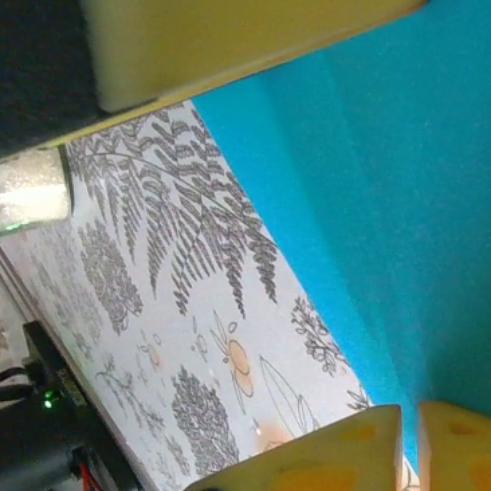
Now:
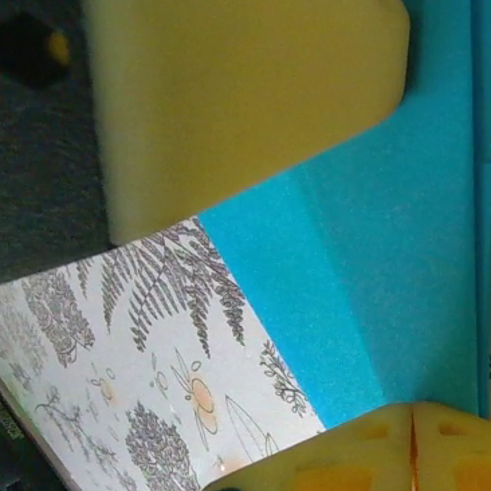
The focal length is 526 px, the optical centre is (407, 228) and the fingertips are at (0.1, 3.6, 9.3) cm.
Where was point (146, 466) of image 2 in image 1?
[190, 431]
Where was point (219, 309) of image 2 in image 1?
[252, 266]
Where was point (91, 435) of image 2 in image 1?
[142, 401]
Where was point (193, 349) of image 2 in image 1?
[230, 310]
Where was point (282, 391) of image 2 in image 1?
[313, 349]
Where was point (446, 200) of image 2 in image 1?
[481, 120]
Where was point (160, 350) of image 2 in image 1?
[200, 313]
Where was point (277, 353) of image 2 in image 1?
[307, 308]
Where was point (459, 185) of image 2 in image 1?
out of view
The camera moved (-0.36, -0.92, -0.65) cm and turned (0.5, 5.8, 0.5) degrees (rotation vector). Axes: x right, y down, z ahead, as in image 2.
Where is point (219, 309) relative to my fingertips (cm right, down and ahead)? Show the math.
In image 1: (252, 266)
Lens distortion: small
Corrected for the turn = (252, 266) rotated by (-0.5, -5.8, -0.5) degrees = (192, 274)
Shift in y = 274 - 309 = -35 px
Pixels from centre = 274 - 228 = 46 px
Depth = (focal length * move down - pixels from centre * move ahead) / shift = (526 * (-0.92) - 46 * (-0.65)) / (-35) = (-483.92 - (-29.9)) / (-35) = -454.02 / (-35) = 13.0 cm
Right of the camera = (x - centre x) * depth / focal length = (219 - 407) * 13.0 / 526 = -4.6 cm
Down from the camera = (y - centre y) * depth / focal length = (309 - 228) * 13.0 / 526 = 2.0 cm
Offset = (right, down, depth) - fingertips = (-4.6, 2.0, 13.0) - (0.1, 3.6, 9.3) = (-4.7, -1.6, 3.7) cm
Between the fingers? no
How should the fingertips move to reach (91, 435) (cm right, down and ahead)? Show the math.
In image 1: (142, 401)
Lens distortion: too large to triangulate
Estimated depth: about 23.4 cm
Right of the camera: about -14.3 cm
Down from the camera: about 9.3 cm
Offset = (right, down, depth) - fingertips = (-14.3, 9.3, 23.4) - (0.1, 3.6, 9.3) = (-14.4, 5.7, 14.1) cm
Between the fingers? no
